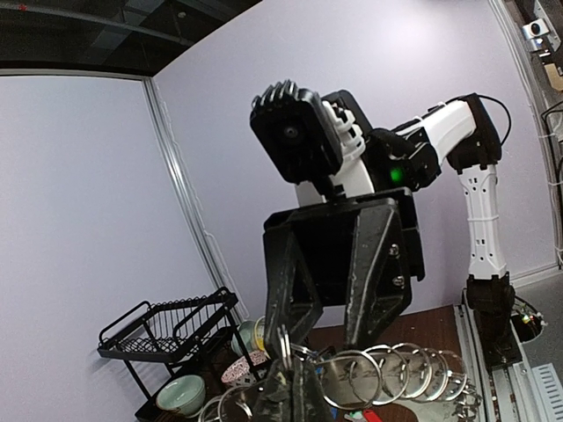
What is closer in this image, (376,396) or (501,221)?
(376,396)

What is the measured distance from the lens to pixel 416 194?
2.089 feet

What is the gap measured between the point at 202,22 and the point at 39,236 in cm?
317.5

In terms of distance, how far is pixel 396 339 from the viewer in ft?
2.024

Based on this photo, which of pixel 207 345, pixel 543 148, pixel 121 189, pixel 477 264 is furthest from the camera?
pixel 207 345

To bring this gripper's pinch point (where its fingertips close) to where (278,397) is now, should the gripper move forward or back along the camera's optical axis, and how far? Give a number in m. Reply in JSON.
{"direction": "back", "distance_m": 0.026}

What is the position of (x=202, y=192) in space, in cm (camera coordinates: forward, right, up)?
(91.5, -27.9, 8.5)

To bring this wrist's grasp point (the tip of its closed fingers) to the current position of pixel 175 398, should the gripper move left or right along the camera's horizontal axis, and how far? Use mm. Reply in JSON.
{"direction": "left", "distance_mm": 256}

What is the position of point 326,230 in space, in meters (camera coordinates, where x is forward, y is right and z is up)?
(0.173, 0.021, -0.006)

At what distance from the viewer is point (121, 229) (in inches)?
27.83

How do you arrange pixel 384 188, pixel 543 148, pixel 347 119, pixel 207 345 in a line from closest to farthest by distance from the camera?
pixel 347 119 < pixel 384 188 < pixel 543 148 < pixel 207 345

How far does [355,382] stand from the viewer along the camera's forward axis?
9.1 centimetres

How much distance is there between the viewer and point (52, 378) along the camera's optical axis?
0.420m

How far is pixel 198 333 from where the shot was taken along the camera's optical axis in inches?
16.92

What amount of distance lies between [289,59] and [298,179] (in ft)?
2.155

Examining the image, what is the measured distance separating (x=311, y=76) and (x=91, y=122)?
61.8cm

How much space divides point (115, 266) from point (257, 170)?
18.32 inches

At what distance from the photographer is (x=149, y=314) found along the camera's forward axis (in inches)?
24.97

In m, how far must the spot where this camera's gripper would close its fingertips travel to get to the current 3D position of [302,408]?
0.031

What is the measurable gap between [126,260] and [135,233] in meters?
0.086

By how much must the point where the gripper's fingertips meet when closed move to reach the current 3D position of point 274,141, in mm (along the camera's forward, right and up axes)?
(53, -9, 92)

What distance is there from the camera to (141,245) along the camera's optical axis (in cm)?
75.1

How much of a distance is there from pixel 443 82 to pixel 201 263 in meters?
0.876

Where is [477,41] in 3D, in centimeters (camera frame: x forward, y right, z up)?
(50.2, 43.0, 40.9)

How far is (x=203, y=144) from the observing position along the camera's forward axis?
865 mm

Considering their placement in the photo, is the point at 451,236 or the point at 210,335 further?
the point at 210,335

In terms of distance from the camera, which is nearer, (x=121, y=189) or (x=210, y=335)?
(x=121, y=189)
